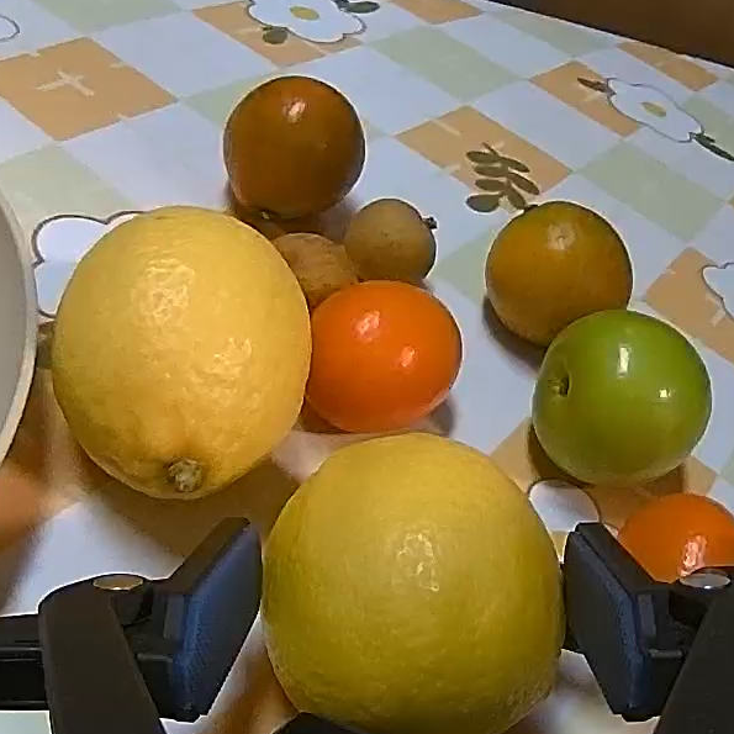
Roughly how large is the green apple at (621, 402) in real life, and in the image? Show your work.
Real size ≈ 4.6 cm
Edge pixels: (600, 487), (643, 314)
Apparent size = sqrt((643 - 600)^2 + (487 - 314)^2) = 178 px
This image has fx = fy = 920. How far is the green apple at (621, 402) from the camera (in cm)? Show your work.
Depth = focal length * real size / apparent size = 920 * 4.6 / 178 = 23.8 cm
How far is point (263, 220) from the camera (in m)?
0.28
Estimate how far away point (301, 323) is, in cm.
19.9
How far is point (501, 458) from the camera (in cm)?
24.4
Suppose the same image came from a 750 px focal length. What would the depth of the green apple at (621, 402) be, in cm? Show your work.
Depth = focal length * real size / apparent size = 750 * 4.6 / 178 = 19.4 cm
